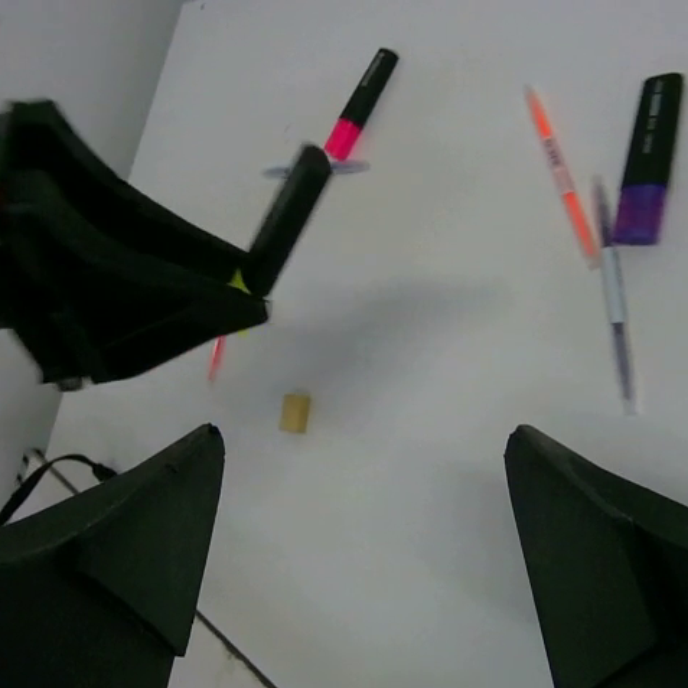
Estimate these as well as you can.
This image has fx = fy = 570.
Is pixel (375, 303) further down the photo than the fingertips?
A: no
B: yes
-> A: no
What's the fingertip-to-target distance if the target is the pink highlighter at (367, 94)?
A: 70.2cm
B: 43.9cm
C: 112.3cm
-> B: 43.9cm
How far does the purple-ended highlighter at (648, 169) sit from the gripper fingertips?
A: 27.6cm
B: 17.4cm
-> A: 27.6cm
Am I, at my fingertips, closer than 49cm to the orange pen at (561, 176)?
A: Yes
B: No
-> A: Yes
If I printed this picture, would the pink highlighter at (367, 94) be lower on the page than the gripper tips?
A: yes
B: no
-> B: no
